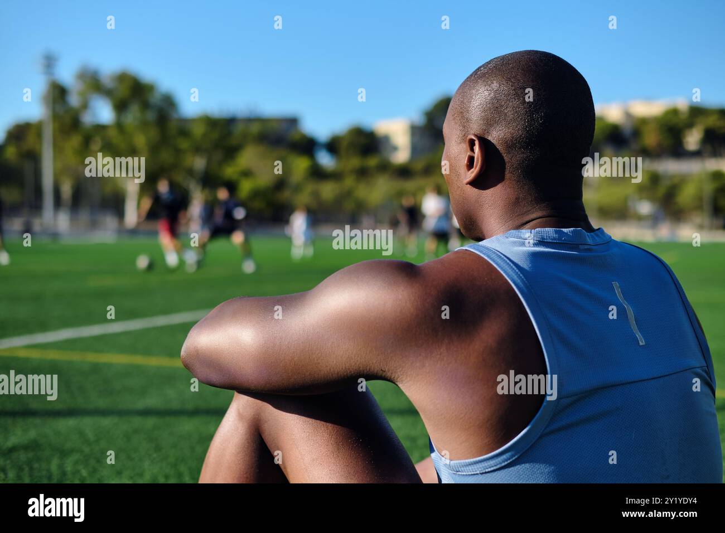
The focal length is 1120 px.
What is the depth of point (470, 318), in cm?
160.3
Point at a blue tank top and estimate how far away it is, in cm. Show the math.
Pixel: (604, 367)
Edges: (570, 229), (633, 480)
Apparent size = sqrt((633 - 570)**2 + (480 - 229)**2) = 259 px
Physical size ~ 39.0 cm
Distance = focal length * physical size / apparent size = 1120 * 39.0 / 259 = 168.6 cm
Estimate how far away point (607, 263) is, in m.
1.766
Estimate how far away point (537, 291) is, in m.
1.639
